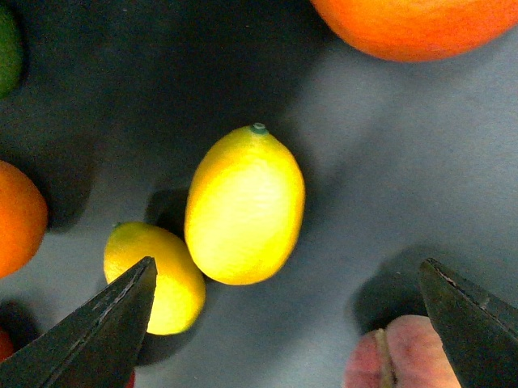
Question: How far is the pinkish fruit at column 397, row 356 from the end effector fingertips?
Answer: 109 mm

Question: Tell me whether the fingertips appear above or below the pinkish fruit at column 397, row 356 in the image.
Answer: above

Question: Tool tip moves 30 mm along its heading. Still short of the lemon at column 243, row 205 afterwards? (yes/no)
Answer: yes

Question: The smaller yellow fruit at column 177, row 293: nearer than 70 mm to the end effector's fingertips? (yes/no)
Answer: no

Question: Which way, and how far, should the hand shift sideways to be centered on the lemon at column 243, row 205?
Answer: left 15 mm

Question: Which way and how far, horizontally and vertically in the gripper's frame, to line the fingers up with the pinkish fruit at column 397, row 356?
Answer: right 64 mm and down 84 mm

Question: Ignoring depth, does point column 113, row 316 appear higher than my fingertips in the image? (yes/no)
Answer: no

